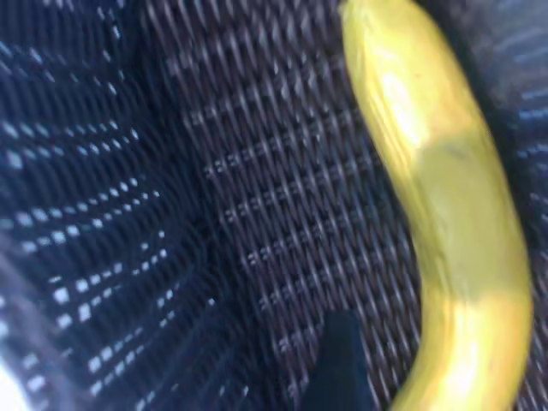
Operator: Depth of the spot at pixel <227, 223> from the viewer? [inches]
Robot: About 8.8 inches from the camera.
